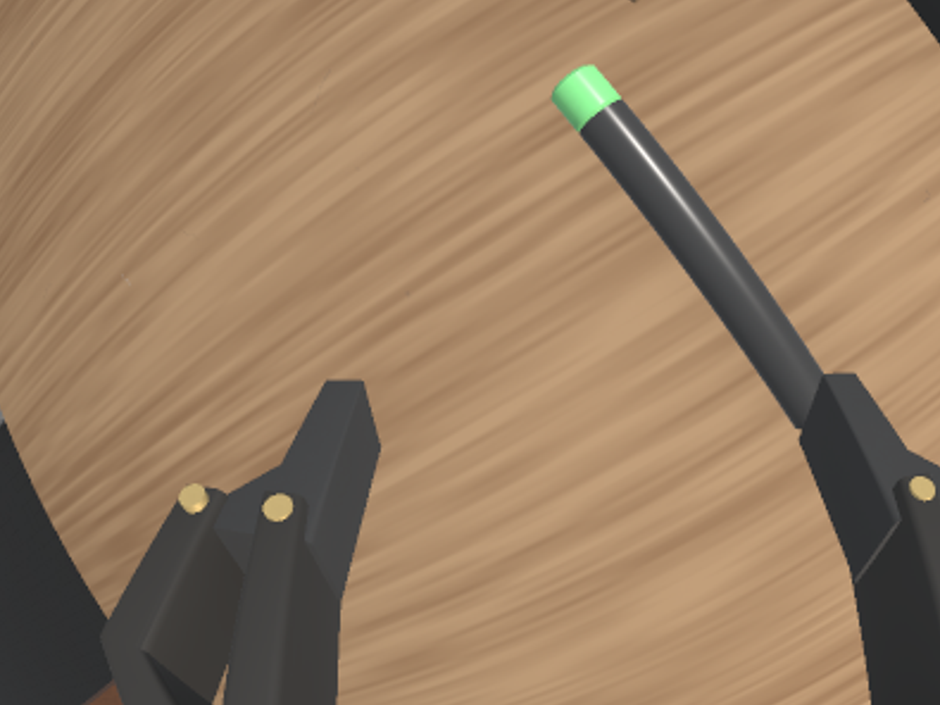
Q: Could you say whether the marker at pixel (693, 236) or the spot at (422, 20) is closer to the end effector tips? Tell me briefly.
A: The marker at pixel (693, 236).
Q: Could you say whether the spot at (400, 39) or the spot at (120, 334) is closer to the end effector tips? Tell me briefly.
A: The spot at (400, 39).
